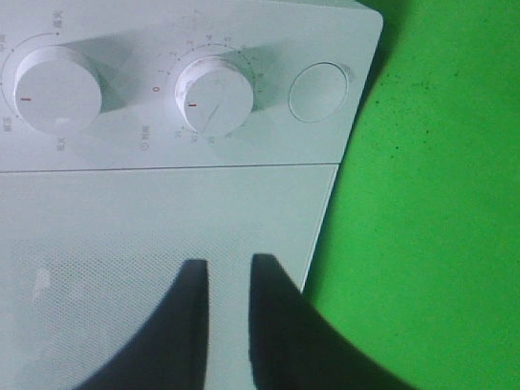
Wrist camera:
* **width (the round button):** 1.3 inches.
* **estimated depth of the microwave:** 11.3 inches.
